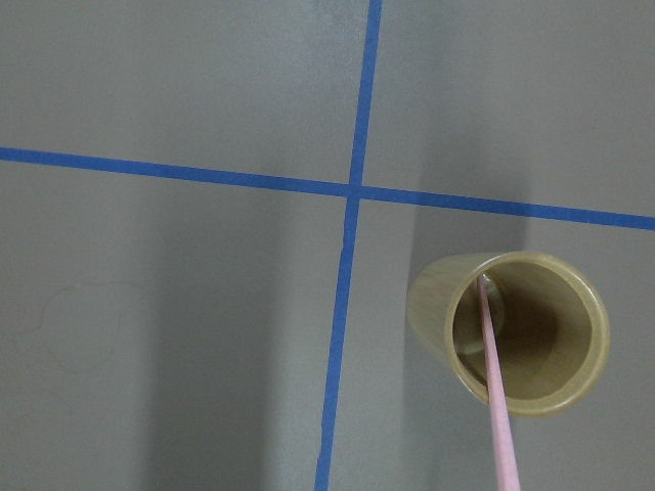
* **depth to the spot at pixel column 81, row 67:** 36.6 cm.
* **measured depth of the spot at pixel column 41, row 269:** 36.3 cm.
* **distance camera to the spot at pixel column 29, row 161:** 36.4 cm.
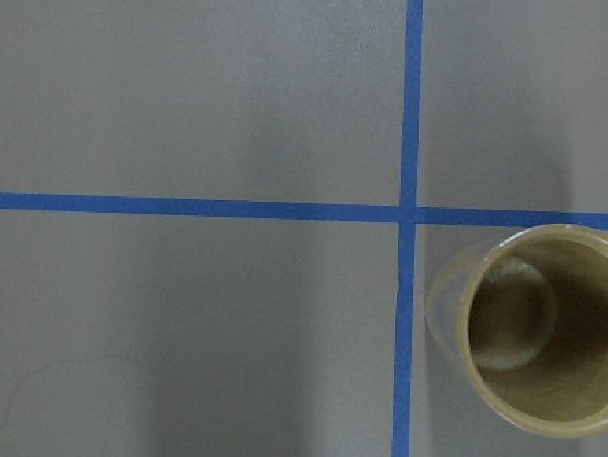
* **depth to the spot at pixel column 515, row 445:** 35.9 cm.
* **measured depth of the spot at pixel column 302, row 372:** 37.3 cm.
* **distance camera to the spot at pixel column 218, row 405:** 37.7 cm.
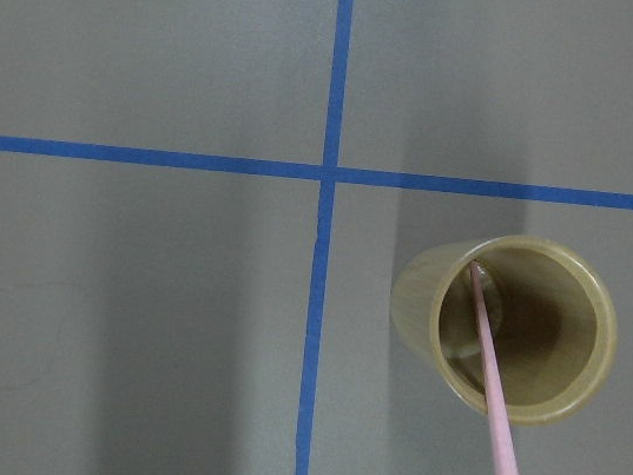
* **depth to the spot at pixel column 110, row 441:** 35.9 cm.
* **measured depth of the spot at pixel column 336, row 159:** 36.5 cm.
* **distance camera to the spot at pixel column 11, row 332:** 36.1 cm.
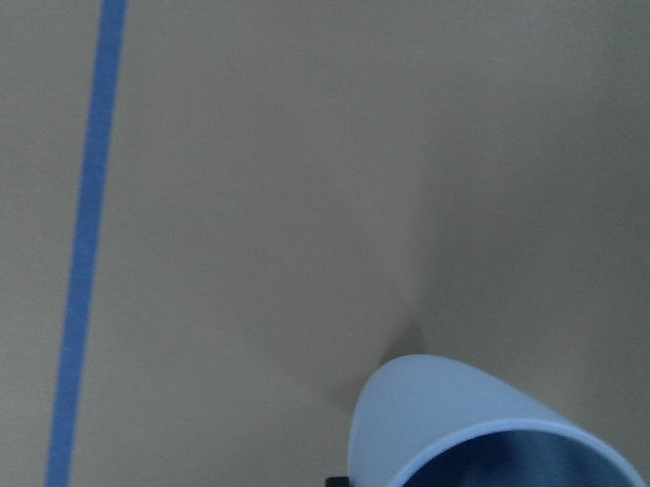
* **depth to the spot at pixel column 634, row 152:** 23.9 cm.
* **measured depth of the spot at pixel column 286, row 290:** 22.1 cm.
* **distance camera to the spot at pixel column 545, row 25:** 22.8 cm.
